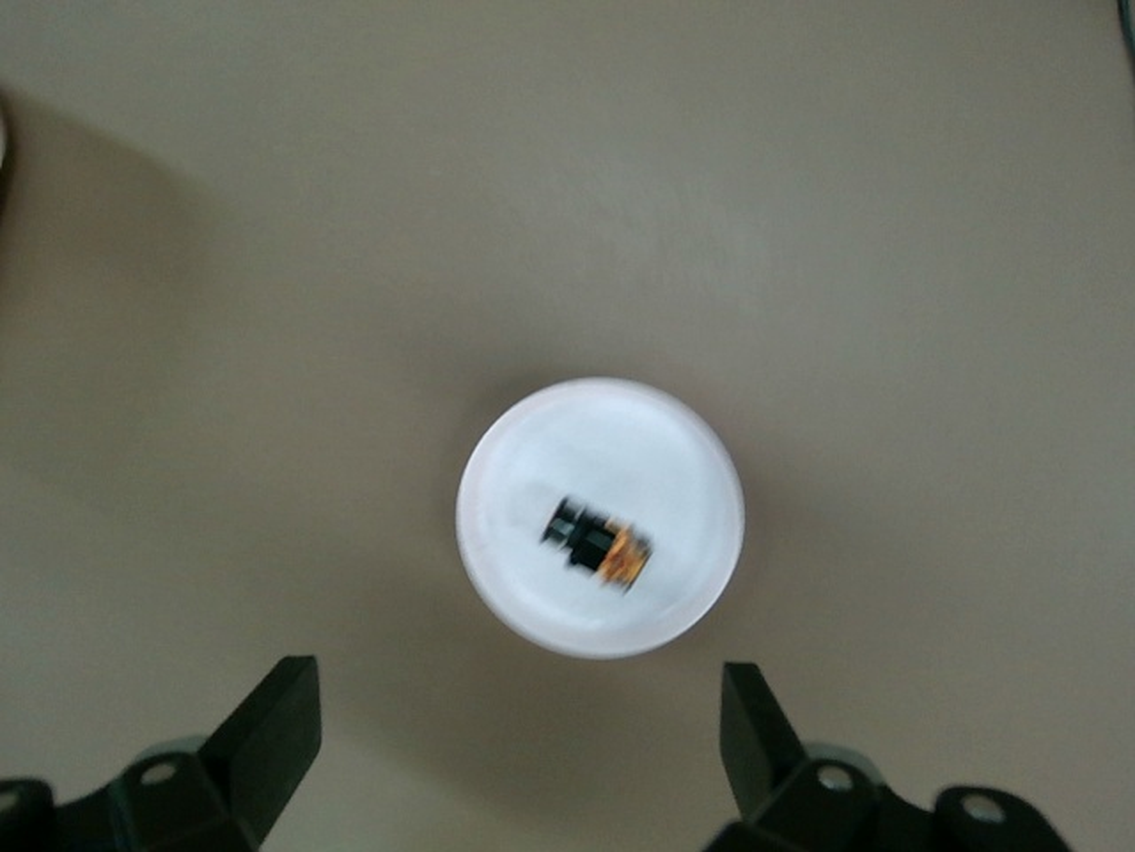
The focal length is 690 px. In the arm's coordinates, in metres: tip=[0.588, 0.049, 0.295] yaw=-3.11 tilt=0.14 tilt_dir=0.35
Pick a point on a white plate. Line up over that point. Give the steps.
White plate: at (612, 444)
Where the gripper would land: (610, 451)
Error right in the picture ≈ 0.001 m
Error up in the picture ≈ 0.005 m
Picture right, in the arm's axes = (cos(yaw), sin(yaw)) = (cos(-3.11), sin(-3.11)) = (-1.000, -0.032)
Picture up, in the arm's axes = (-sin(yaw), cos(yaw)) = (0.032, -1.000)
Move = error right × picture right + error up × picture up = 0.001 × (-1.000, -0.032) + 0.005 × (0.032, -1.000) = (-0.001, -0.005) m
Goal = tip + move = (0.588, 0.049) + (-0.001, -0.005) = (0.587, 0.044) m
Distance to move = √((-0.001)² + (-0.005)²) = 0.005 m
Already lined up (within 0.02 m)? 0.005 < 0.02, so yes
